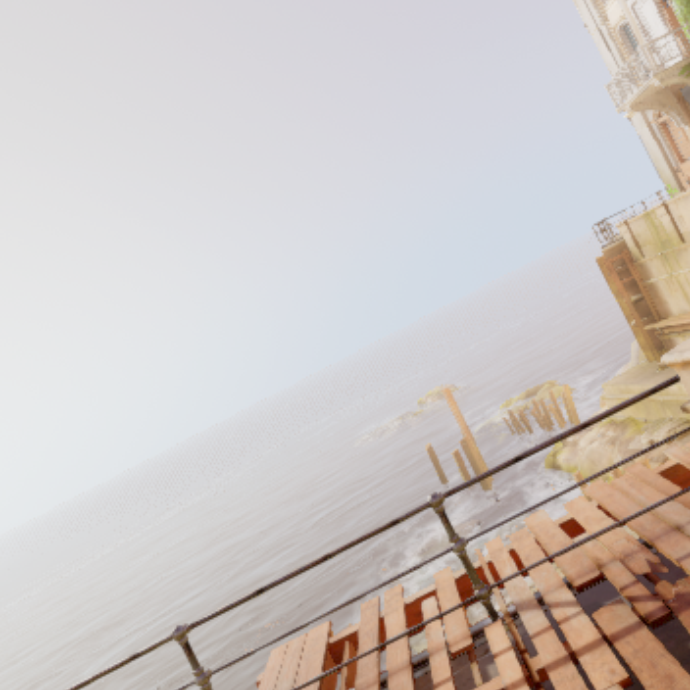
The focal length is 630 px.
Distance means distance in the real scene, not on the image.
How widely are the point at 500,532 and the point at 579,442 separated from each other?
529 centimetres

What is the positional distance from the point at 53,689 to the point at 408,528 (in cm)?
2399

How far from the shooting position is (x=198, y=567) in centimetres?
5163

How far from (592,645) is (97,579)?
7978 centimetres

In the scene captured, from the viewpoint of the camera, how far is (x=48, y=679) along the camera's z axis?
1670 inches

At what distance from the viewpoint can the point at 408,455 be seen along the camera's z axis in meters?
51.7

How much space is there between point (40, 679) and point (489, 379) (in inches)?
1874

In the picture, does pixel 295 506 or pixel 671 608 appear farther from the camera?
pixel 295 506

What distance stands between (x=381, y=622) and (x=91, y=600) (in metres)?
65.4

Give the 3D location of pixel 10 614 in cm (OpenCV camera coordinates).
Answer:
(-4085, 3317, 8187)

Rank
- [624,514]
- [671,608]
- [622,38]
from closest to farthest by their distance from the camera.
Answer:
[671,608], [624,514], [622,38]

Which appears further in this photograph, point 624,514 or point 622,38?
point 622,38

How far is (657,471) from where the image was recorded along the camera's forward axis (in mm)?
5185

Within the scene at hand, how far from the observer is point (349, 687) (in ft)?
15.6

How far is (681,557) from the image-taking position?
3770 millimetres

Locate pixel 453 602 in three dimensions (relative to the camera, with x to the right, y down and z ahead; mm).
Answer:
(851, 1964, 4810)

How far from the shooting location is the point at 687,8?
20646mm

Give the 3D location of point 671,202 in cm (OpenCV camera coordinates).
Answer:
(1069, -464, 1959)

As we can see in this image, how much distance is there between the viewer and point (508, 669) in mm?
3651

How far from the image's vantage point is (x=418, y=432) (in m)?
59.6

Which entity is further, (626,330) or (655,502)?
(626,330)

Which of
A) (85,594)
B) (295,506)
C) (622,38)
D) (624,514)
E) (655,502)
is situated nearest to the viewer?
(655,502)

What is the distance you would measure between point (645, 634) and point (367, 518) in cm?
3769
